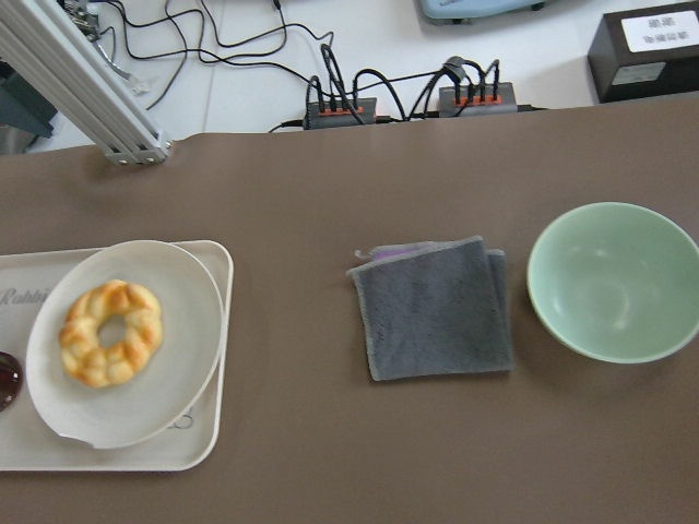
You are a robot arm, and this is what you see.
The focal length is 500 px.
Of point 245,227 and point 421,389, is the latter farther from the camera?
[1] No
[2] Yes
[1] No

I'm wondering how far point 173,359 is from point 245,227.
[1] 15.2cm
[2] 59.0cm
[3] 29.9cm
[1] 15.2cm

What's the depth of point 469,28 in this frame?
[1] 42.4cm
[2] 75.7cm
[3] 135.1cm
[2] 75.7cm

